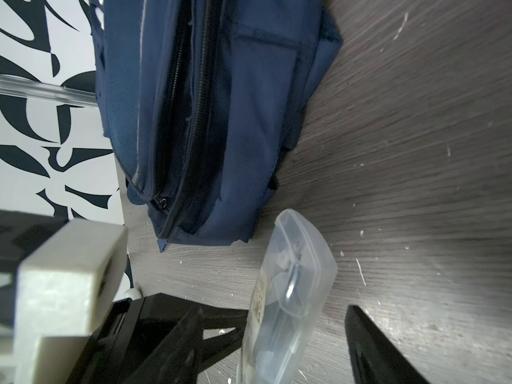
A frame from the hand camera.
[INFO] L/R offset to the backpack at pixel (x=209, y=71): Left 45 millimeters.
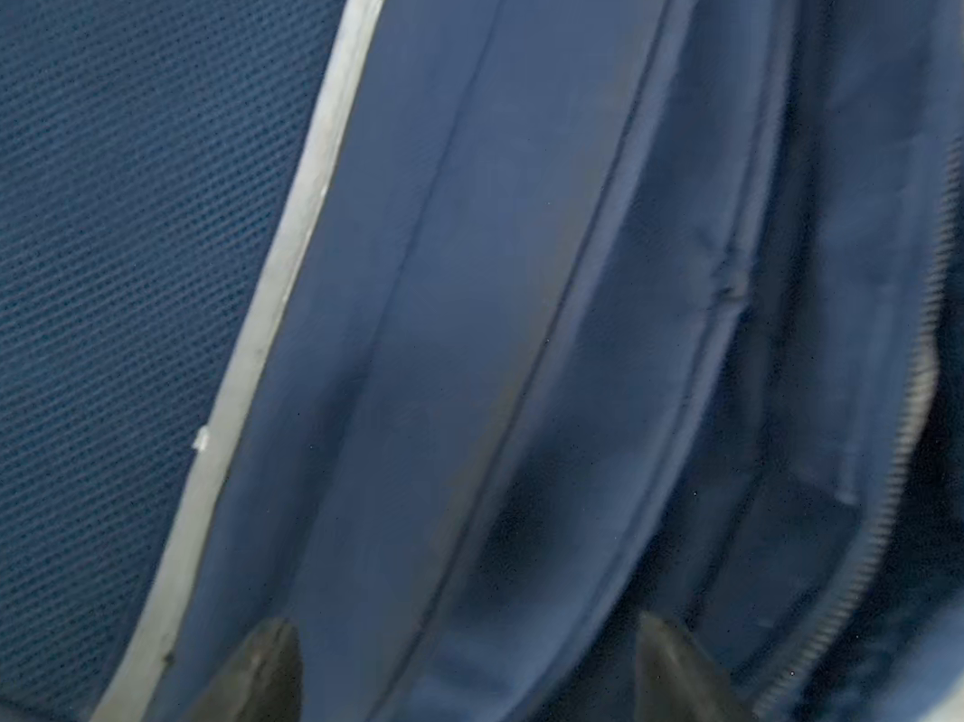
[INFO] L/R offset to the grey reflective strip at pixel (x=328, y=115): Left 23 millimeters.
